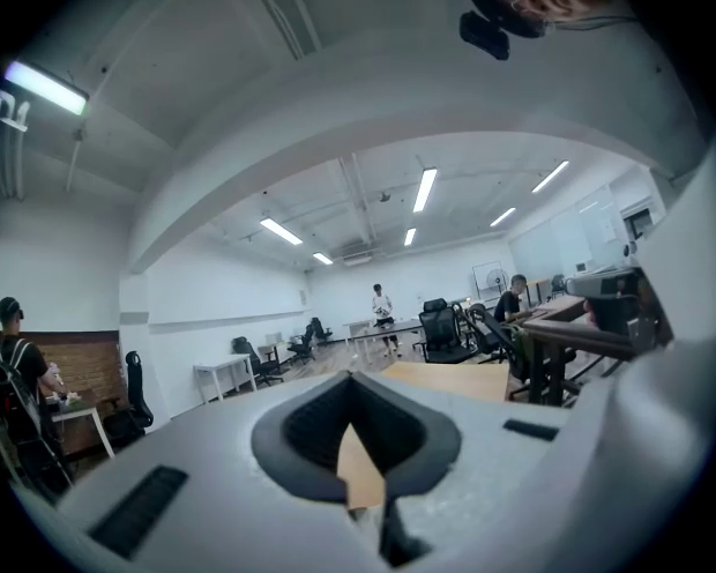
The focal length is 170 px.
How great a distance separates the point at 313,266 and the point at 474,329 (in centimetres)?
535.5

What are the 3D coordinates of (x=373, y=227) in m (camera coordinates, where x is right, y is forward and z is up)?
(0.459, 4.912, 1.737)

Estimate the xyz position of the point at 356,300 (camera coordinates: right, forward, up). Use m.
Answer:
(-0.058, 5.864, -0.490)

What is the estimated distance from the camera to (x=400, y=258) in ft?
18.679

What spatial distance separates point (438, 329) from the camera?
222.2 cm

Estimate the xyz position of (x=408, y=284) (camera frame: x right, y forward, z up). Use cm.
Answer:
(165.3, 562.0, 5.6)

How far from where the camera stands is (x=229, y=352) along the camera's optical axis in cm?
269.9

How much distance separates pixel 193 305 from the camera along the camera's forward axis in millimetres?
2152

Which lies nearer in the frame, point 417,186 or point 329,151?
point 329,151

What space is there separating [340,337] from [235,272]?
3.918m

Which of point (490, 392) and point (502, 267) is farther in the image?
point (502, 267)

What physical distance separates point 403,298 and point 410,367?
15.143 ft

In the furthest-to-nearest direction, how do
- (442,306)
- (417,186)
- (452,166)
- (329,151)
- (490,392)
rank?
(417,186) > (452,166) > (442,306) > (329,151) > (490,392)

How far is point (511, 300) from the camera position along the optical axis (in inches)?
65.60

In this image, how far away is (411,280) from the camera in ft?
18.391

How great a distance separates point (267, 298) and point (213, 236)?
1.966 m

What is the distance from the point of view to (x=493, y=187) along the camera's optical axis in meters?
3.581

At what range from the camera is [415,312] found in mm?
5534

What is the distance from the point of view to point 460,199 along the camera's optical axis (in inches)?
158.28

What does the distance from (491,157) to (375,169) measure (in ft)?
8.156

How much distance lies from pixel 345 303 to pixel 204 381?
4489 millimetres

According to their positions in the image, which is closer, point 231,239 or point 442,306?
point 442,306

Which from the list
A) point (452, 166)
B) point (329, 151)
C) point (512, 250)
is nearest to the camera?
point (329, 151)
